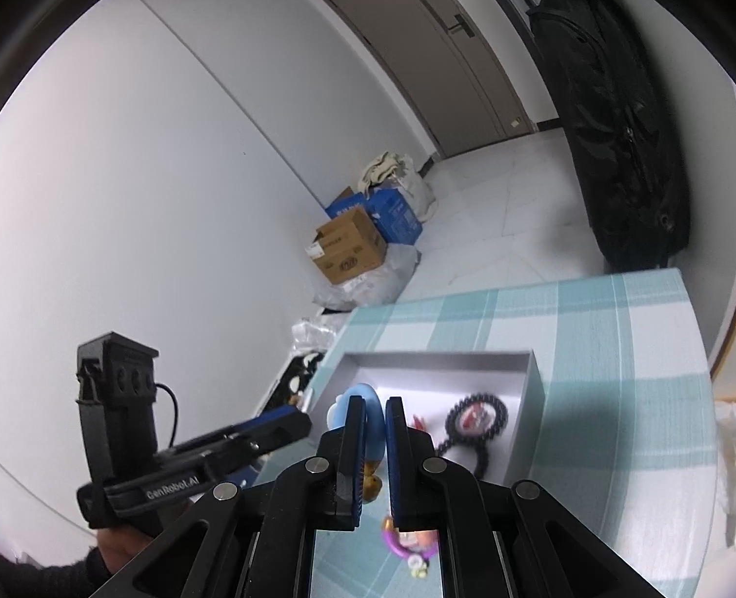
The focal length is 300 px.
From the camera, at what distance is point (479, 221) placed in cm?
129.1

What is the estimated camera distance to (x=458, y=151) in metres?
2.228

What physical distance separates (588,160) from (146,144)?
1.304 m

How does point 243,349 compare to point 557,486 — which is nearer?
point 557,486

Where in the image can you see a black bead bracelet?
[476, 420]

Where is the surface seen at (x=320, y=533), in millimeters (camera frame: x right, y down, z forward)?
(-45, 210, 209)

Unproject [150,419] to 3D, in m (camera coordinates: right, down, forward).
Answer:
(-0.160, 0.083, 0.165)

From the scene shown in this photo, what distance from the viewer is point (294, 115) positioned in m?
1.340

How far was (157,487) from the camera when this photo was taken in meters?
0.100

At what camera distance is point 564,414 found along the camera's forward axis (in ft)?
0.580

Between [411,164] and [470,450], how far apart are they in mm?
1595

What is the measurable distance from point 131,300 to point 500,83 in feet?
8.174

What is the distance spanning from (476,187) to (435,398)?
162.2cm

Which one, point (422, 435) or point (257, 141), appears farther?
point (257, 141)

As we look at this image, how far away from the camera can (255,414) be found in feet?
3.477

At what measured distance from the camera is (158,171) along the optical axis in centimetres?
84.9

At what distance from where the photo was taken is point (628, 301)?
0.647 feet

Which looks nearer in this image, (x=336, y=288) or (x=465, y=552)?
(x=465, y=552)
